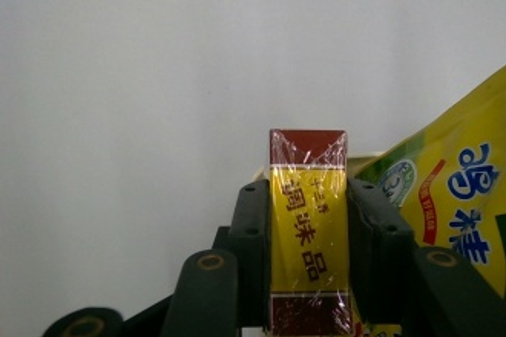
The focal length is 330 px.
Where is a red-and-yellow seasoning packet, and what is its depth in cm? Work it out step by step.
Location: (308, 253)
Endpoints: (310, 130), (310, 334)
Size in the image = 334 - 130 = 204 px
Actual size ~ 5.9 cm
Depth = focal length * actual size / size in the image = 330 * 5.9 / 204 = 9.5 cm
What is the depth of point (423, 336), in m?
0.066
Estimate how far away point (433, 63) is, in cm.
28.9
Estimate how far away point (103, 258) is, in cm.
22.4
